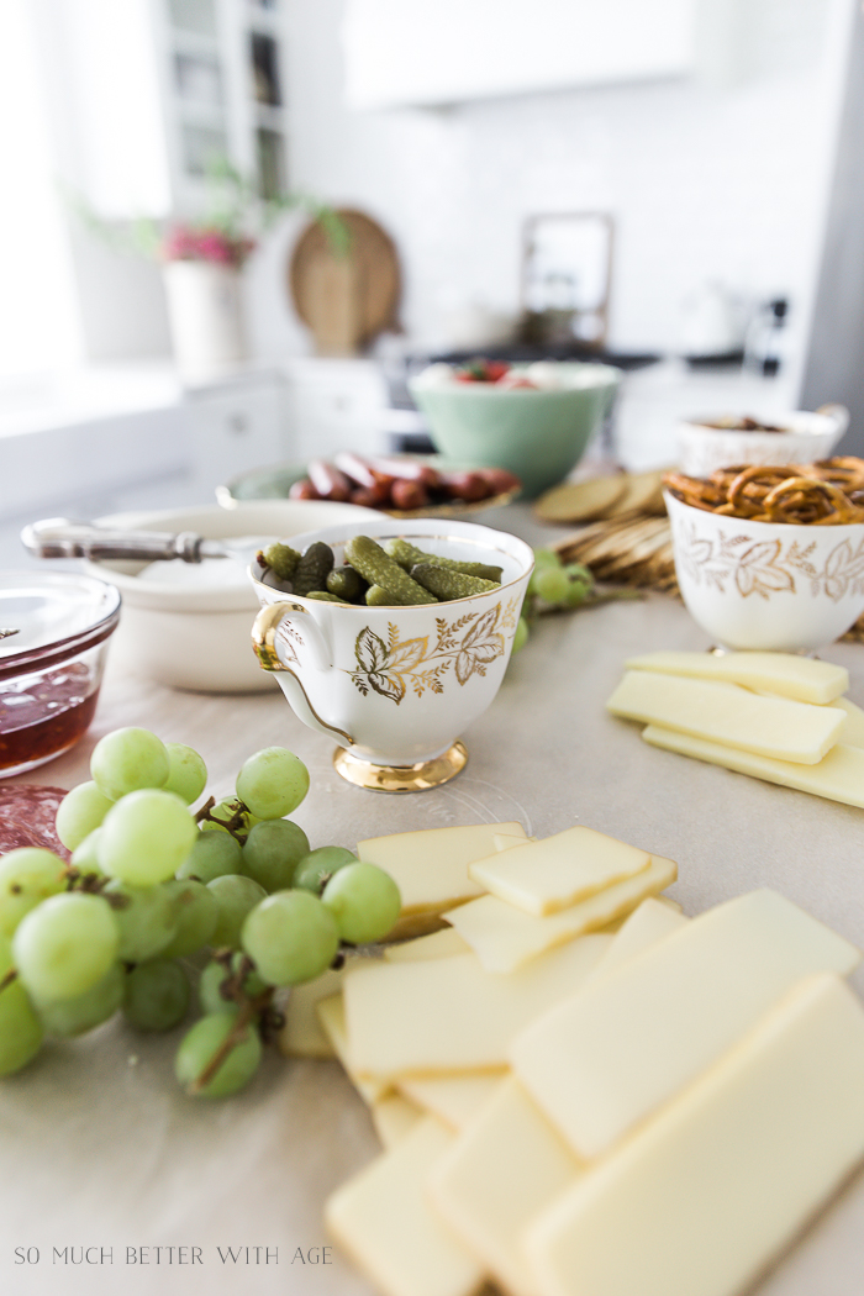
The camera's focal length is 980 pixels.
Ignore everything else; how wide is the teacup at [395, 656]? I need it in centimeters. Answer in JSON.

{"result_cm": 9.5}

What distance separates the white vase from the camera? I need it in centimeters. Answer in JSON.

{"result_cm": 164.5}

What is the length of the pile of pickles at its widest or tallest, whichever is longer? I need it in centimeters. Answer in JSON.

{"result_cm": 8.5}

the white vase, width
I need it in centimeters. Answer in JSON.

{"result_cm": 12.4}

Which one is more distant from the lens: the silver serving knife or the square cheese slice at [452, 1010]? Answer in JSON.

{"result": "silver serving knife"}

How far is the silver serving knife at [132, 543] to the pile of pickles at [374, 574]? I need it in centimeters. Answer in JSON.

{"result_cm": 14.8}

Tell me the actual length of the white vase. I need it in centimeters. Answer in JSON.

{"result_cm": 19.9}

